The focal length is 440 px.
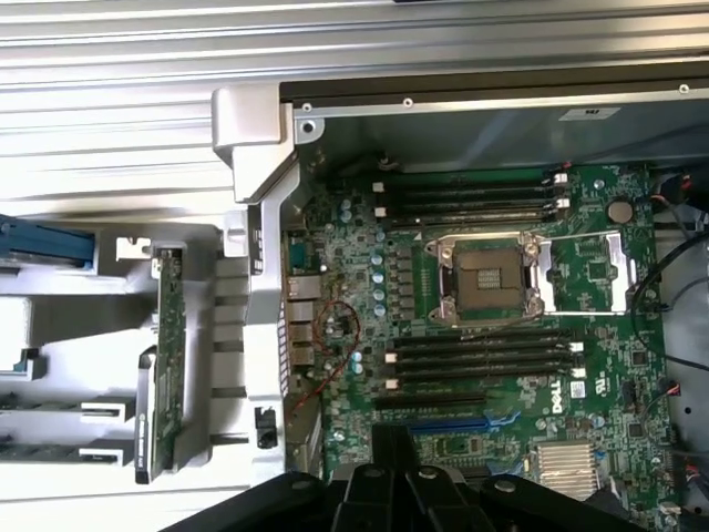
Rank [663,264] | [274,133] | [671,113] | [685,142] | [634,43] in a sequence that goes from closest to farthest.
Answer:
[274,133]
[671,113]
[685,142]
[663,264]
[634,43]

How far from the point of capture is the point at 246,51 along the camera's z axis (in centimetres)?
39.4

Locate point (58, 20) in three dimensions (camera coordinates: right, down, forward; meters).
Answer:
(-0.274, -0.233, 0.400)

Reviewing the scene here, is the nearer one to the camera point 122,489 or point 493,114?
point 493,114

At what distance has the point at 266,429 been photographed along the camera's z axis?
208 millimetres

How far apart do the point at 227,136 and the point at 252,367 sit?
0.114 metres

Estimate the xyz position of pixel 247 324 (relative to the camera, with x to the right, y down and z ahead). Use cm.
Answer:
(-5.1, 2.6, 21.0)

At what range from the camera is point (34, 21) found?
0.400 metres

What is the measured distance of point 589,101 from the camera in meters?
0.217

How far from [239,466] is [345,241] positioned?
213 millimetres

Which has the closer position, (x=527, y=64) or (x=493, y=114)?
(x=493, y=114)

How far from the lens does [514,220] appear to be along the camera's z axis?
1.195 ft

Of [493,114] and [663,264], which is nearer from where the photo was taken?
[493,114]

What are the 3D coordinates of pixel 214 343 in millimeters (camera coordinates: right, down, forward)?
(-121, 63, 380)

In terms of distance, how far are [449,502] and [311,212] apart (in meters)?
0.298

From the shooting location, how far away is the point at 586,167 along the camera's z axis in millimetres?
368

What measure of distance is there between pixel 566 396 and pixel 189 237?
34.6 cm

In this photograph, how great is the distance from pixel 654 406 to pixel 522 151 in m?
0.238

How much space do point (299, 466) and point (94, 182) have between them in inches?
12.33

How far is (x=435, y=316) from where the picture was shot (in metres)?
0.362

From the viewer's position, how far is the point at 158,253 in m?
0.303

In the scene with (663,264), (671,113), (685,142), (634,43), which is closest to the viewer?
(671,113)

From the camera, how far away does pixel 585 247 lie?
365 millimetres
